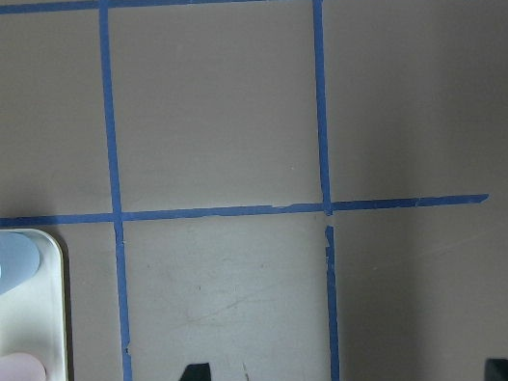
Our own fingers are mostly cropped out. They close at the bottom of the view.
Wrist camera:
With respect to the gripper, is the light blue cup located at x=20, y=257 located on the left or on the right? I'm going with left.
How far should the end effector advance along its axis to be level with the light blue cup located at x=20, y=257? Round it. Around 30 centimeters to go.
